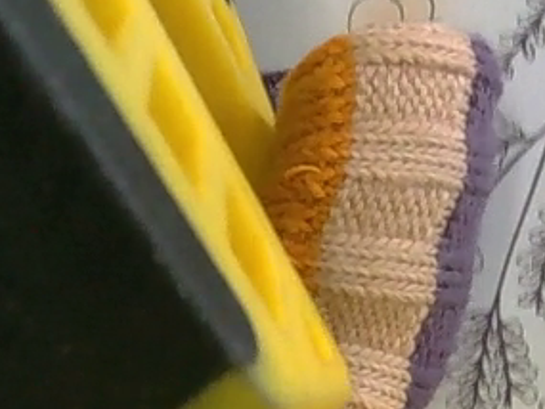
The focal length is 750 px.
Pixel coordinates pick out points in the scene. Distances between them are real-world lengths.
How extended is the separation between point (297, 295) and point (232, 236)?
0.014 metres

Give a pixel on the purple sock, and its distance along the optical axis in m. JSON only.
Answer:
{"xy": [392, 222], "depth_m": 0.079}

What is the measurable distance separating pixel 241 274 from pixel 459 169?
36mm

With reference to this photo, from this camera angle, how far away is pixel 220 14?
8.8 centimetres

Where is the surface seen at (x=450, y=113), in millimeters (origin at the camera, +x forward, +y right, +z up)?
(79, 19, 10)

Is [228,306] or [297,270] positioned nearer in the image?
[228,306]

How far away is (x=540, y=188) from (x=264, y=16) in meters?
0.052

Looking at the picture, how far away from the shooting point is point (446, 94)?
79 millimetres

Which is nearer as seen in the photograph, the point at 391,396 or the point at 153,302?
the point at 153,302

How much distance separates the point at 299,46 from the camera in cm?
11.8

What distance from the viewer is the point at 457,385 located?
0.100 metres

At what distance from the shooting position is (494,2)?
10.8 centimetres

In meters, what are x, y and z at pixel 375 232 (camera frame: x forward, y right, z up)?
(0.079, 0.011, -0.003)

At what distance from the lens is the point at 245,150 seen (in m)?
0.091

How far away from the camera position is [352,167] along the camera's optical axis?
0.261ft

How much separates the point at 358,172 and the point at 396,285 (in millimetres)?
13

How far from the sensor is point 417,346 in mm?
79
